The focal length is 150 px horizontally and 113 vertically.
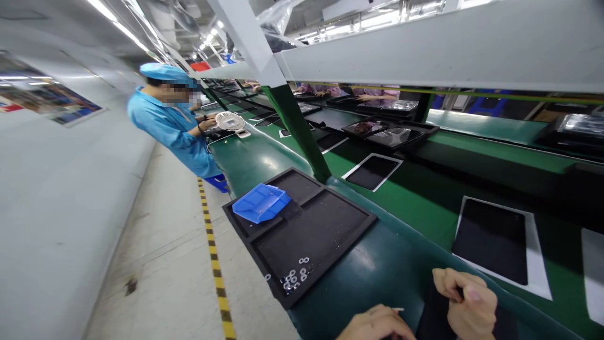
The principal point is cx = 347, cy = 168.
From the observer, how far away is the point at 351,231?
39.5 centimetres

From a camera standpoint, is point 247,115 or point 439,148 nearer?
point 439,148

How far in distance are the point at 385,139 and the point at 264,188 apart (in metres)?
0.573

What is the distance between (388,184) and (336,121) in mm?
841

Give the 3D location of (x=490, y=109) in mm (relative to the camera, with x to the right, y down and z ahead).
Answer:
(1805, -998, 1868)

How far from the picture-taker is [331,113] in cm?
124.8

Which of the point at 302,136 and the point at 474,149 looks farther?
the point at 474,149

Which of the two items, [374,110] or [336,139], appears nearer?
[336,139]

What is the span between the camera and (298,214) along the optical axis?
0.464m

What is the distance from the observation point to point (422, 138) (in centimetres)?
70.4

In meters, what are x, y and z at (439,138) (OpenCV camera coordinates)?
(0.420, -0.190, 0.685)

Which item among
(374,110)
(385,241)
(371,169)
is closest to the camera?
(385,241)

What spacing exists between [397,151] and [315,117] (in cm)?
92.6

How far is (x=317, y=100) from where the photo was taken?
5.437 ft

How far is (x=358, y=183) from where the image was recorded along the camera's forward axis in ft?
1.791

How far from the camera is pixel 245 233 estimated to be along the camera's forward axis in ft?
1.389

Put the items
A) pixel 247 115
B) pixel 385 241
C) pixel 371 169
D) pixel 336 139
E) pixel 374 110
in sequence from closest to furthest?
1. pixel 385 241
2. pixel 371 169
3. pixel 336 139
4. pixel 374 110
5. pixel 247 115

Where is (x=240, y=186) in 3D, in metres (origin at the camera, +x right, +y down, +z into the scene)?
(-0.468, 0.101, 0.638)

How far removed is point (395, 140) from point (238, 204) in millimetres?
692

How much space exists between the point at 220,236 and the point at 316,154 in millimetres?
1541

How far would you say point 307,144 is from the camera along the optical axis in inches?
16.04

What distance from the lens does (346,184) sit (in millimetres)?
534

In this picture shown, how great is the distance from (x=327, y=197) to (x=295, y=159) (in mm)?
355
